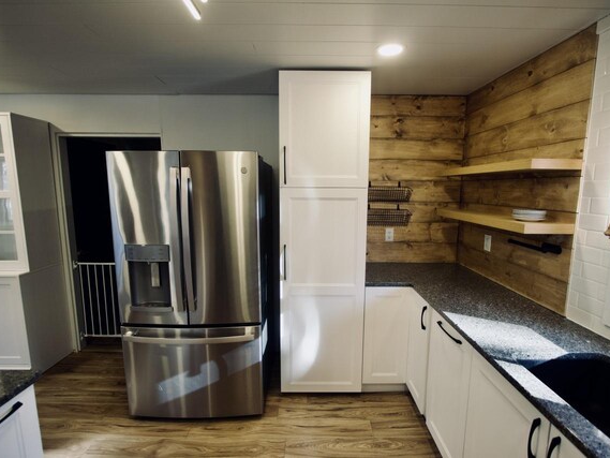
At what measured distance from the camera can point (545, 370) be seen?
1.14 meters

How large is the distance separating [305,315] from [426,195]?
4.70 feet

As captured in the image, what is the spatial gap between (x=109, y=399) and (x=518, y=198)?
318 centimetres

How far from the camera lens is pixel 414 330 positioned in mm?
1997

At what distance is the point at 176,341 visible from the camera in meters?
1.91

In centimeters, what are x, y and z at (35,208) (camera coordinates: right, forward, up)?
(-221, 251, 17)

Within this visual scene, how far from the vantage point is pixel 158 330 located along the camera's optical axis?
1.93 m

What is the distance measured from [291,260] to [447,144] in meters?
1.65

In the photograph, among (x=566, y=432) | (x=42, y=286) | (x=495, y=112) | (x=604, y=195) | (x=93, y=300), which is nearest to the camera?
(x=566, y=432)

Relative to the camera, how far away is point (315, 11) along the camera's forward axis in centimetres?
130

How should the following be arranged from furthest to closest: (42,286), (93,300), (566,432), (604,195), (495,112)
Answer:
(93,300)
(42,286)
(495,112)
(604,195)
(566,432)

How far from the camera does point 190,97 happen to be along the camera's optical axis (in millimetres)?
2629

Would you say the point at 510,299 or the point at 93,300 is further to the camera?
the point at 93,300

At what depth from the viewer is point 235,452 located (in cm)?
179

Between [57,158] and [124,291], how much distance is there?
1691 mm

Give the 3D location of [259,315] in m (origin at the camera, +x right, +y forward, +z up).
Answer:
(-0.29, 1.95, -0.57)

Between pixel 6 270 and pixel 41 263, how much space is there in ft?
0.67

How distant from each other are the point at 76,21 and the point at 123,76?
0.79 meters

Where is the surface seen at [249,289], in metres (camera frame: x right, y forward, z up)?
(-0.35, 1.90, -0.38)

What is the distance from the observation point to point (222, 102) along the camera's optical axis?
263 centimetres

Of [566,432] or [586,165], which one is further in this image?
[586,165]

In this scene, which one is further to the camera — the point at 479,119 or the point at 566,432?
the point at 479,119

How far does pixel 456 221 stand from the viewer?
8.32 feet
